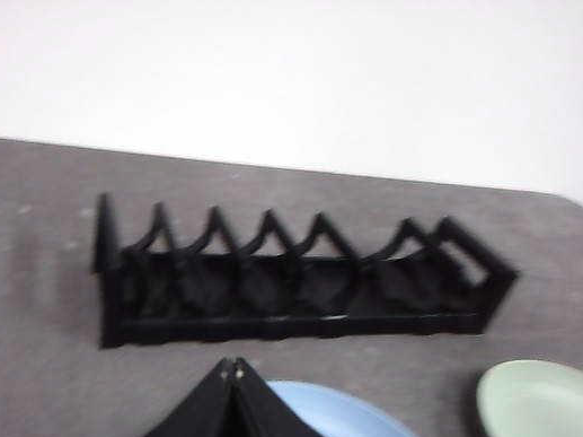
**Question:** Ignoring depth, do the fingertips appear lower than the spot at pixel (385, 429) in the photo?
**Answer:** no

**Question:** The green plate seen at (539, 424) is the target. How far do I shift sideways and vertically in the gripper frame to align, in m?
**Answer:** 0.263 meters right, 0.204 meters down

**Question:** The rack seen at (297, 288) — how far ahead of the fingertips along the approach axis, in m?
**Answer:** 0.297 meters

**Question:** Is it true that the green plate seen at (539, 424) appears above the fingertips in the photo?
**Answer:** no

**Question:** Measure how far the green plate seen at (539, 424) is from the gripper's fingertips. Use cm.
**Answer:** 41.7 centimeters

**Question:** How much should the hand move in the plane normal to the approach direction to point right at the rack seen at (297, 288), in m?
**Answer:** 0.057 meters right, 0.098 meters down

